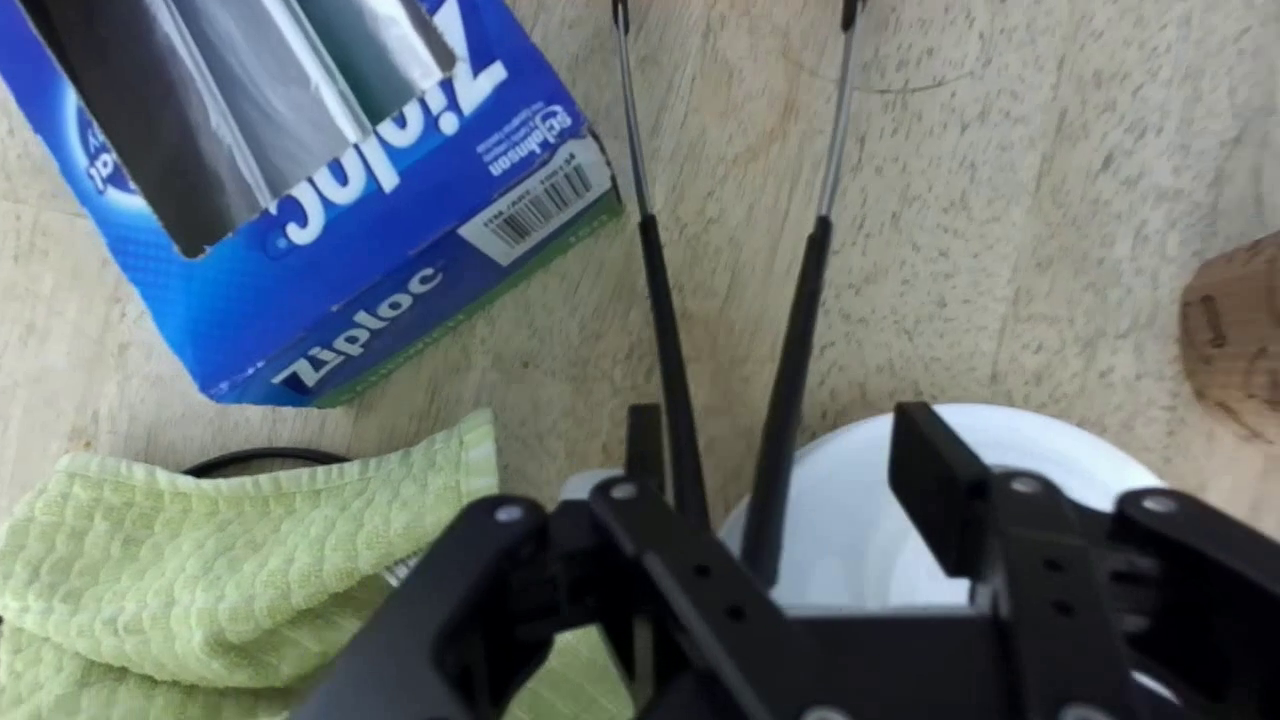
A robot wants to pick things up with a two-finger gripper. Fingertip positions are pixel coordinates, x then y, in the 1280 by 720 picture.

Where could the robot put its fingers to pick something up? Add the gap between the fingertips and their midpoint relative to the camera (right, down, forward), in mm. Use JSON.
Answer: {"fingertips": [[644, 398], [710, 377]], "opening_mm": 24, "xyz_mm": [11, 8, 257]}

